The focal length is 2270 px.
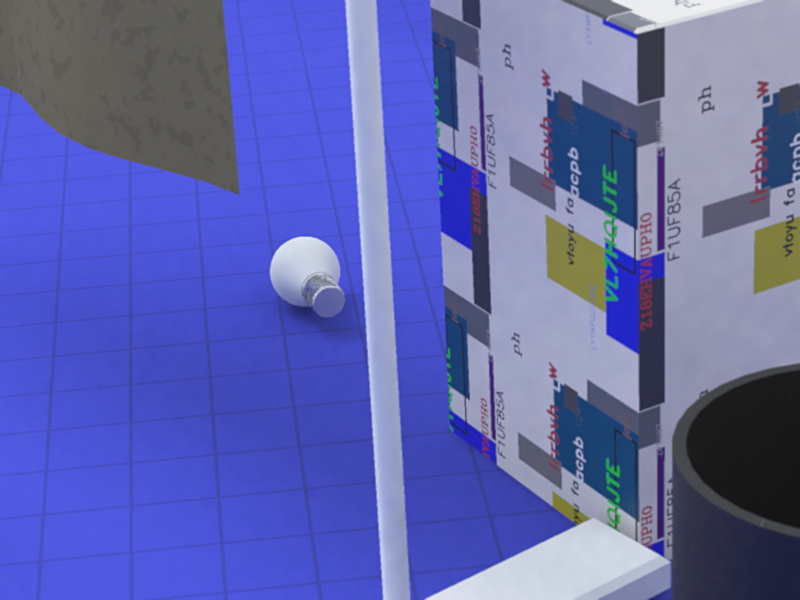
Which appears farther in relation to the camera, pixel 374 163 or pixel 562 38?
pixel 562 38

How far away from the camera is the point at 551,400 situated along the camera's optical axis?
2.088ft

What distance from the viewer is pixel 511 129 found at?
2.020 feet

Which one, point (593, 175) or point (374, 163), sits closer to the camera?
point (374, 163)

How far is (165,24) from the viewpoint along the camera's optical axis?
0.553 metres

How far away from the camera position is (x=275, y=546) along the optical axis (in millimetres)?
642

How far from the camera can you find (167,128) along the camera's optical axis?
56.6 cm

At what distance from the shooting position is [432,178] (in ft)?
2.873

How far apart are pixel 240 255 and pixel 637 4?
0.283m

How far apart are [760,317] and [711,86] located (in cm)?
7.2

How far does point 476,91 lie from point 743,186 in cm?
8.3

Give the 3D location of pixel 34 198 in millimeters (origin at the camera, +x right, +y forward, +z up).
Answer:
(-141, 878, 39)

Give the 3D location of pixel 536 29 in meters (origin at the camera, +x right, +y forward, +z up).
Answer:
(0.035, 0.591, 0.070)

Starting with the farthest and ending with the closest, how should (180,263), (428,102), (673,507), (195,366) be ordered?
(428,102) > (180,263) > (195,366) > (673,507)

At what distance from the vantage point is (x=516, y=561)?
0.606 meters

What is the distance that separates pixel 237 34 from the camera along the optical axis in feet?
3.409

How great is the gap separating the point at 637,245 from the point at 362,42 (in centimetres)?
11.2
